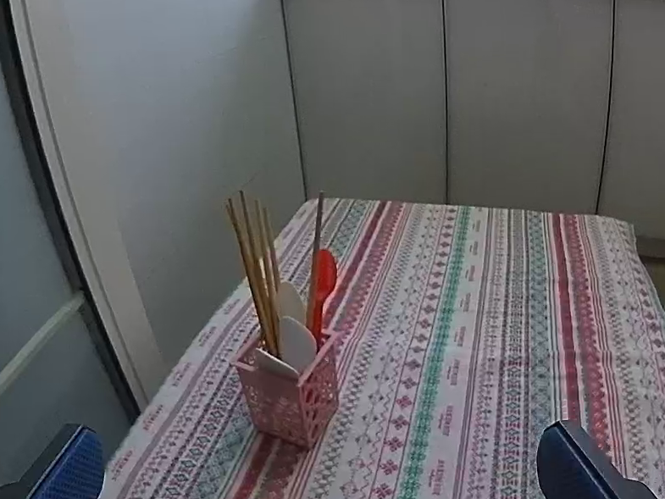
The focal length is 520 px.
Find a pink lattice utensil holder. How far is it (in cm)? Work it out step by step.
Position in the image: (293, 409)
Opposite edges: (243, 390), (337, 390)
Apparent size = 337 − 243 = 94 px
True size ≈ 9.5 cm
Distance = focal length × true size ÷ apparent size = 520 × 9.5 ÷ 94 = 52.6 cm
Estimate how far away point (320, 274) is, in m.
0.494
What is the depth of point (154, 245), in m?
0.870
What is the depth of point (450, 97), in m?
1.200
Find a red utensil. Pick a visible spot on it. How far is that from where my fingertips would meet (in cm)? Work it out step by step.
Where the fingertips would meet: at (327, 420), depth ≈ 12.9 cm
Red utensil: at (326, 268), depth ≈ 49.3 cm
Forward = object depth − fingertip depth = 49.3 − 12.9 = 36.4 cm
Right of the fingertips ≈ 0.2 cm
Down from the fingertips ≈ -4.4 cm
Total distance = √(forward² + right² + down²) = √(36.4² + 0.2² + (-4.4)²) = 36.7 cm
